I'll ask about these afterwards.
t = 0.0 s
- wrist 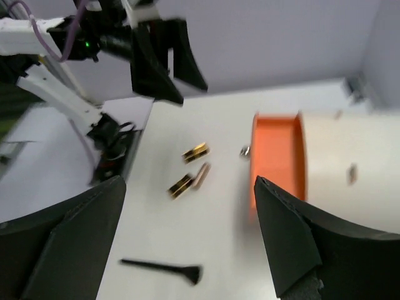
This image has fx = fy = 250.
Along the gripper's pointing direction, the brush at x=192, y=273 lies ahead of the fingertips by 4.4 cm.
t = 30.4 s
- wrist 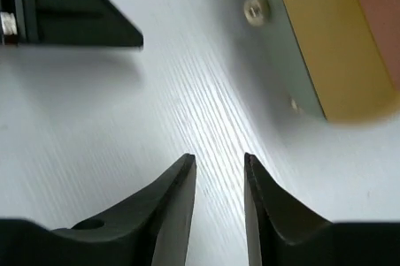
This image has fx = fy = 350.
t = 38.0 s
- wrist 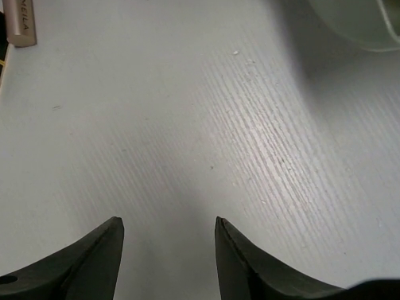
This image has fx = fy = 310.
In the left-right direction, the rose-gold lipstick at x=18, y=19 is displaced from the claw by 12.4 cm left.
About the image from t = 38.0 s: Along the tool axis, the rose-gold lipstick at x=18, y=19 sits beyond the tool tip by 17.7 cm.
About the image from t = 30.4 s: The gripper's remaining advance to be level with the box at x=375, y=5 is 7.7 cm.
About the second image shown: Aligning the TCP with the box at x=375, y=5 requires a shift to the right.
